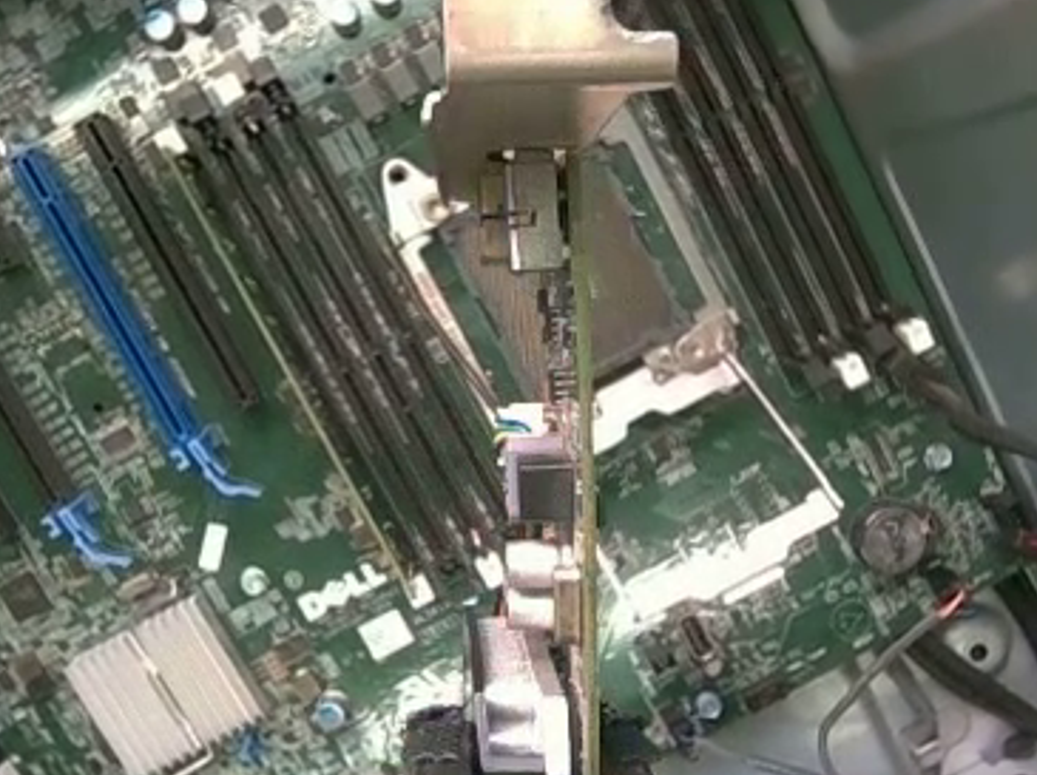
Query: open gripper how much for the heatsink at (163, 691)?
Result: ~4.5 cm.
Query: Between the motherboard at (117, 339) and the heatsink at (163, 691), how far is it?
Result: ~10.1 cm.
